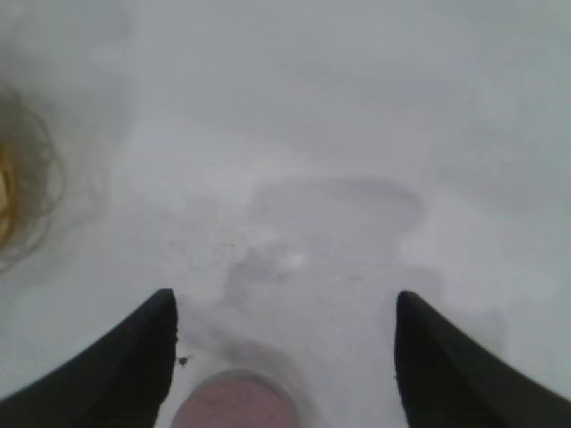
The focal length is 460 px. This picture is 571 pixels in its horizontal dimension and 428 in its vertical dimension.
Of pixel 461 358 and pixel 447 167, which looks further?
pixel 447 167

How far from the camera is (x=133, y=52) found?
254 millimetres

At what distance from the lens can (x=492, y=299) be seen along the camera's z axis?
217 millimetres

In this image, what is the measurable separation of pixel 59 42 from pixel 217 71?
0.094m

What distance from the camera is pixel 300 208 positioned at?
23.2cm

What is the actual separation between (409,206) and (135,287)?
146mm

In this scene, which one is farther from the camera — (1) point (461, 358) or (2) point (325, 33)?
(2) point (325, 33)

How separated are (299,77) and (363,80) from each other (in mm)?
33

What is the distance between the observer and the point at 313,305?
22.5 centimetres

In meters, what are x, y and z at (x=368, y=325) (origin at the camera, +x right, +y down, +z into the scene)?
(0.039, 0.058, 0.221)

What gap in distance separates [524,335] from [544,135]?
3.80 inches

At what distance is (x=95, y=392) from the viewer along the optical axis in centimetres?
7.5

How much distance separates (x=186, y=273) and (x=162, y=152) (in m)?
0.066

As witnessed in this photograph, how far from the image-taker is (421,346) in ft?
0.332

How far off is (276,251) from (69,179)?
119 mm

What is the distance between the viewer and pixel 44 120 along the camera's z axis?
0.254 m

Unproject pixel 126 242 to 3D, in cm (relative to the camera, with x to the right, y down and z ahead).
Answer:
(-8.5, 2.0, 24.0)

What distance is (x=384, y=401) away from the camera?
21.7 centimetres

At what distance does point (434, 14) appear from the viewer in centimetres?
24.1

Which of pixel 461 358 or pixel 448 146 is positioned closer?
pixel 461 358

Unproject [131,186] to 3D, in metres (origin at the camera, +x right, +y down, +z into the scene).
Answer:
(-0.083, -0.009, 0.244)
